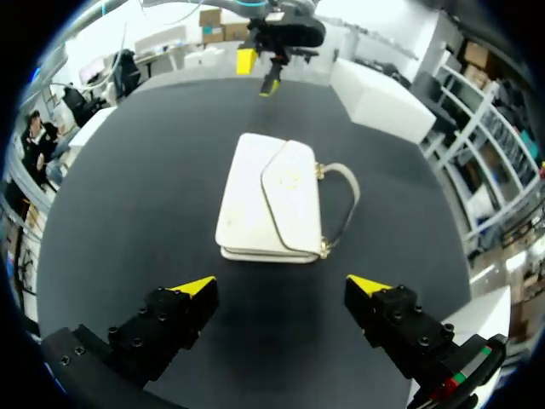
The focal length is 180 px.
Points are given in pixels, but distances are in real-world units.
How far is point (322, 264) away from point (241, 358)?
18.3 centimetres

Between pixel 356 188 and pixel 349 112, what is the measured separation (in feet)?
1.09

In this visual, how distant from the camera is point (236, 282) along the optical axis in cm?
23.2

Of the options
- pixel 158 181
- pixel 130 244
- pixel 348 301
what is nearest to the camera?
pixel 348 301

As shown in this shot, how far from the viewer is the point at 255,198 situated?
235mm

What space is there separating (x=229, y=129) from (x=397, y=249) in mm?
448

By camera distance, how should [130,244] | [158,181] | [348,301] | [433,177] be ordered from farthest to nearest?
1. [433,177]
2. [158,181]
3. [130,244]
4. [348,301]

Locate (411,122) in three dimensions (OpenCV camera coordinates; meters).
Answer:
(0.441, -0.305, 0.439)

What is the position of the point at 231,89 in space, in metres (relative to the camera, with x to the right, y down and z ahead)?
(-0.175, -0.425, 0.507)

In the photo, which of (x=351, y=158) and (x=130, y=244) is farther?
(x=351, y=158)

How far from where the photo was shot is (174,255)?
0.23 metres

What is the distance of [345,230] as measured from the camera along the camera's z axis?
29.5 cm

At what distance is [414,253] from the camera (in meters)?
0.29

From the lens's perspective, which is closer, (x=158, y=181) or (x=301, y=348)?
(x=301, y=348)

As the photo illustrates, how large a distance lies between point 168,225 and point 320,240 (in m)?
0.24

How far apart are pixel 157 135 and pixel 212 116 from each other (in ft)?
0.52

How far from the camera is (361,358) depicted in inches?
7.51

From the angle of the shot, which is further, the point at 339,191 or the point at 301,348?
the point at 339,191

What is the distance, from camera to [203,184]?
301 millimetres

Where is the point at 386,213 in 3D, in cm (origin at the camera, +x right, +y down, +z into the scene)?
(21.4, 0.2, 32.8)

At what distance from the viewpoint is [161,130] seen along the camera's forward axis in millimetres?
367

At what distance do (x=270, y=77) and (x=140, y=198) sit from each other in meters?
0.34

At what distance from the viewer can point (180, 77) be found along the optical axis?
0.57m
